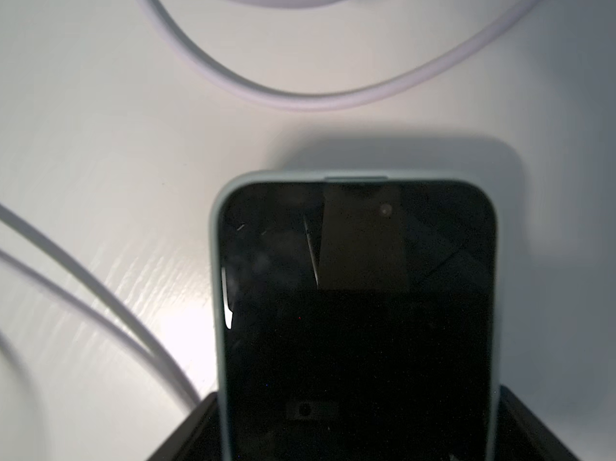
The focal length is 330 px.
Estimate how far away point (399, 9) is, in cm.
9.9
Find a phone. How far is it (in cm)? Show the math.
Position in the image: (355, 261)
Edge pixels: (216, 333), (494, 333)
Size in the image = 494 - 216 = 278 px
Actual size ≈ 7.0 cm
Distance from the camera = focal length × actual size / size in the image = 330 × 7.0 / 278 = 8.3 cm
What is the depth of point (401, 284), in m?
0.082
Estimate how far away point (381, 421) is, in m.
0.082
